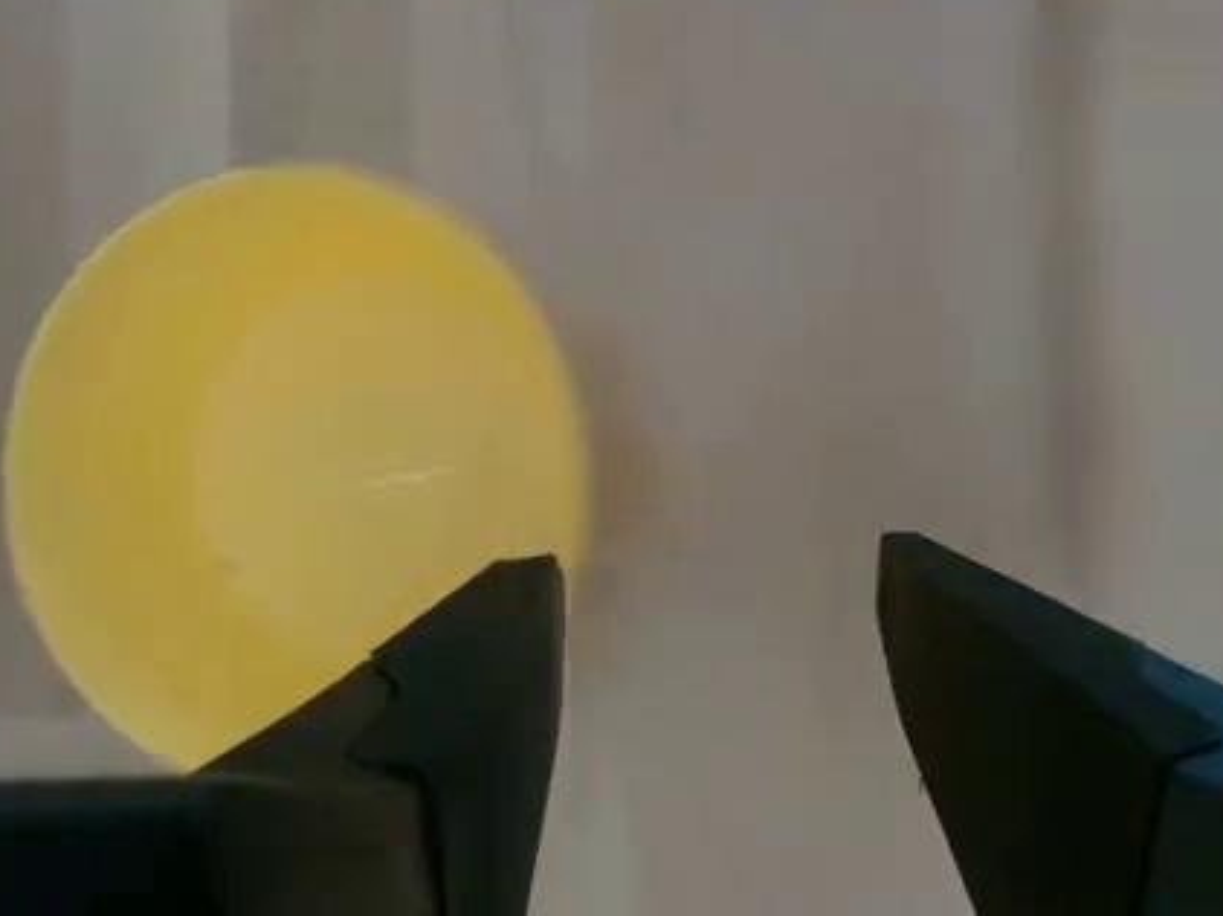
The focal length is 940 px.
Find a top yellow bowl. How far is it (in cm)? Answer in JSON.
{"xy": [291, 439], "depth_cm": 22.9}
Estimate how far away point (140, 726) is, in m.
0.186
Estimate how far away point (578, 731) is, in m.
0.220
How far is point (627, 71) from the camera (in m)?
0.220
